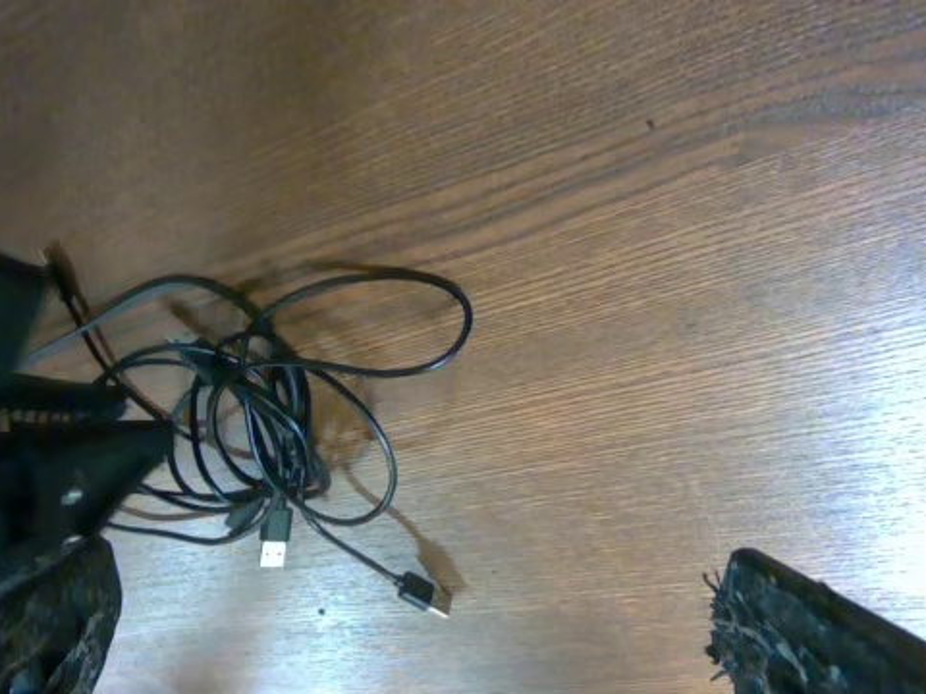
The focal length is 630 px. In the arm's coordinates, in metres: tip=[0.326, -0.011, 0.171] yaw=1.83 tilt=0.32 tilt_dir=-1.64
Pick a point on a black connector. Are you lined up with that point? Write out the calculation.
Black connector: at (427, 596)
Going straight down, the gripper lands at: (560, 297)
Error right in the picture ≈ -0.056 m
Error up in the picture ≈ -0.164 m
Picture right, in the arm's axes = (cos(yaw), sin(yaw)) = (cos(1.83), sin(1.83)) = (-0.256, 0.967)
Picture up, in the arm's axes = (-sin(yaw), cos(yaw)) = (-0.967, -0.256)
Move = error right * picture right + error up * picture up = -0.056 * (-0.256, 0.967) + (-0.164) * (-0.967, -0.256) = (0.173, -0.012) m
Target = tip + move = (0.326, -0.011) + (0.173, -0.012) = (0.499, -0.023) m
Distance to move = sqrt(0.173^2 + (-0.012)^2) = 0.173 m
Lined up (within 0.02 m)? 0.173 >= 0.02, so no
